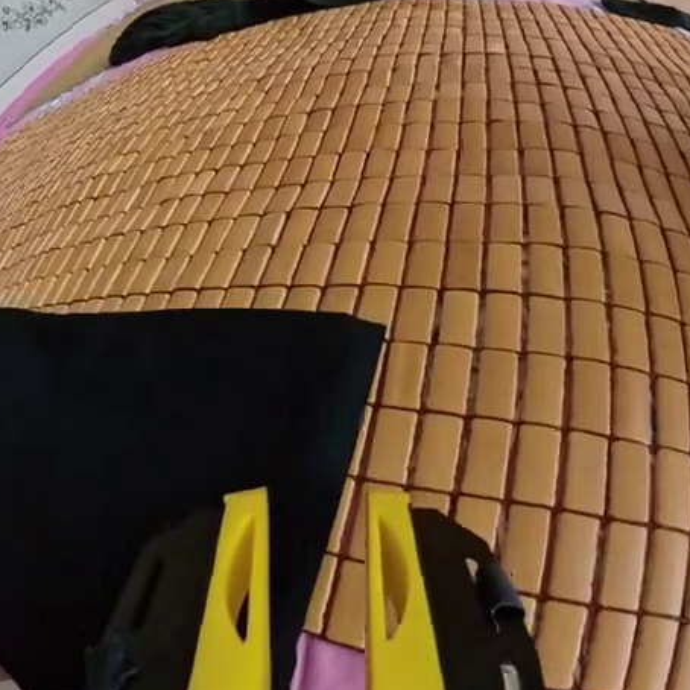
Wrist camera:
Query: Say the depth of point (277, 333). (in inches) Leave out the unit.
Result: 9.7
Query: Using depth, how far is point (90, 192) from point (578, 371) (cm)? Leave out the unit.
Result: 52.2
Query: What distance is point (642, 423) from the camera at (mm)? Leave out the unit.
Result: 184
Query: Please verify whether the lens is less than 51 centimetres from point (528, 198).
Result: yes
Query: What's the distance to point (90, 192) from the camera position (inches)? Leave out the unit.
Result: 17.9
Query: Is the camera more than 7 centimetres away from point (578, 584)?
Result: yes
